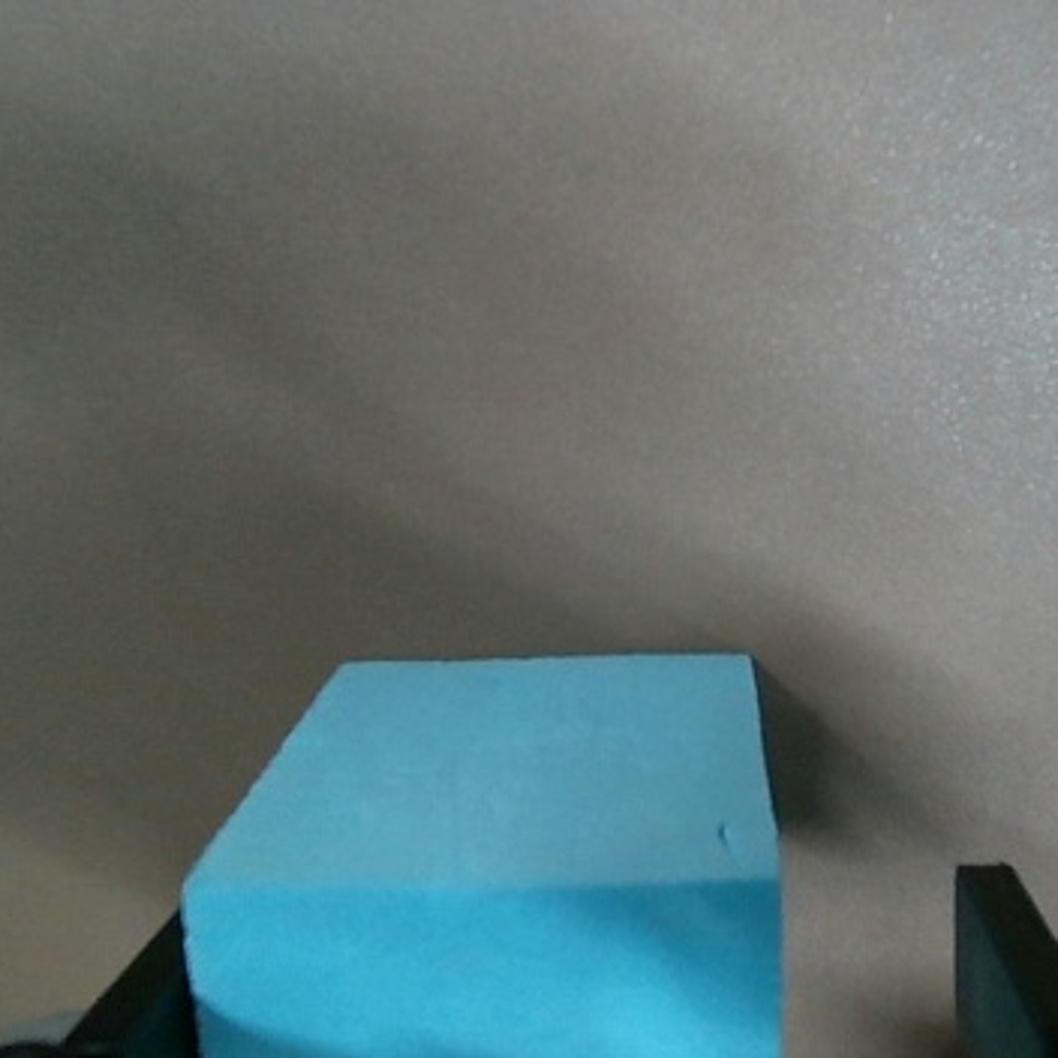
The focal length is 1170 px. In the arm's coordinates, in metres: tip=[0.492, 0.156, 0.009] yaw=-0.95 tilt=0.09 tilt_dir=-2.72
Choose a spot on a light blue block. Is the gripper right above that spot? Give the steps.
Light blue block: pixel (482, 915)
Spot straight below the gripper: (615, 885)
Error right in the picture ≈ -0.010 m
Error up in the picture ≈ 0.024 m, ignoring height (the point only appears below the landing spot because of the viewpoint)
Picture right, in the arm's axes = (cos(yaw), sin(yaw)) = (cos(-0.95), sin(-0.95)) = (0.582, -0.813)
Picture up, in the arm's axes = (-sin(yaw), cos(yaw)) = (0.813, 0.582)
Move = error right × picture right + error up × picture up = -0.010 × (0.582, -0.813) + 0.024 × (0.813, 0.582) = (0.014, 0.022) m
Target = tip + move = (0.492, 0.156) + (0.014, 0.022) = (0.506, 0.178) m
Distance to move = √(0.014² + 0.022²) = 0.026 m
Lined up (within 0.02 m)? 0.026 ≥ 0.02, so no
